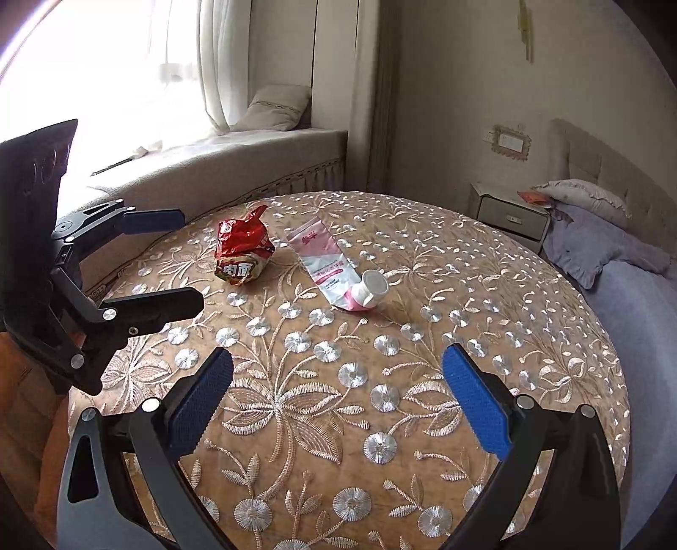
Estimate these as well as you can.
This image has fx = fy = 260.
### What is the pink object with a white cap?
A squeeze tube

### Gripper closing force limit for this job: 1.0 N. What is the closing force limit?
1.0 N

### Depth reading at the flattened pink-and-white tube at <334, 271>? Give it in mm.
312 millimetres

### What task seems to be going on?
Picking up items from the table

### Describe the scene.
Robot grippers reach over a table with an embroidered, floral tablecloth in a bedroom. A crumpled red wrapper and a pink-and-white tube lie on the table. A bed, a nightstand and a bright window seat are in the background.

